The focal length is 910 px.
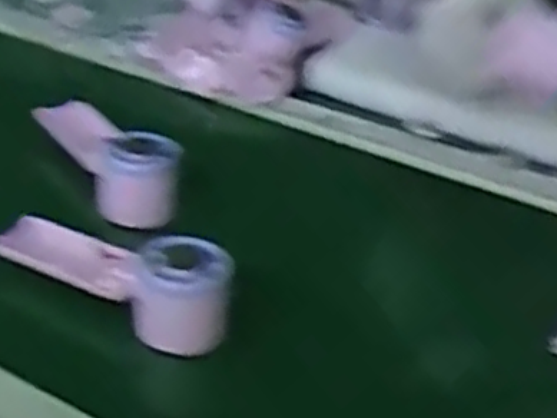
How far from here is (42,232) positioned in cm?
61.1

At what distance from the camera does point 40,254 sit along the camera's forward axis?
60.6cm

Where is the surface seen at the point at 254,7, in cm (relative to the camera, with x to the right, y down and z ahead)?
(-2.5, -19.8, 90.8)

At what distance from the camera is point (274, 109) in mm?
880

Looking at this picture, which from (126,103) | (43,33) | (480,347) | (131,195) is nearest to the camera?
(131,195)

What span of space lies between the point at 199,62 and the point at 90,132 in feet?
0.477

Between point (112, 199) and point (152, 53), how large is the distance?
275 millimetres

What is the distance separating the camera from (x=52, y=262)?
1.979ft

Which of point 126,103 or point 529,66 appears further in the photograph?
point 126,103

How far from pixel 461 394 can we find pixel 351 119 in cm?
26.1

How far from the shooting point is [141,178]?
2.156 ft

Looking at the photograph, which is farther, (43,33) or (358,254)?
(43,33)

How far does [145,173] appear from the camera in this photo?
0.657m

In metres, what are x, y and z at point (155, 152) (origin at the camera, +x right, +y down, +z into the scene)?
(-0.090, -0.041, 0.662)

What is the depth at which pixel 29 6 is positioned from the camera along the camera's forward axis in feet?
3.410

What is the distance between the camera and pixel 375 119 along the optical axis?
0.860 meters

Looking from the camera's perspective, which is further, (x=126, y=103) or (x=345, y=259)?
(x=126, y=103)

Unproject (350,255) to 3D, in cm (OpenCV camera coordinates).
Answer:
(5.3, 3.6, 70.8)

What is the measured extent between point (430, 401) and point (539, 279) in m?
0.133

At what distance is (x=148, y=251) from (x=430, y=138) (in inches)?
13.79

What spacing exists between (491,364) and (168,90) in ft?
1.254

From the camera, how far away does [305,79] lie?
0.889 metres

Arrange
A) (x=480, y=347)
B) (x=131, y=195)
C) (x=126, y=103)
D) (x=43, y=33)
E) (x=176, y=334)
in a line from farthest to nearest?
(x=43, y=33) → (x=126, y=103) → (x=480, y=347) → (x=131, y=195) → (x=176, y=334)
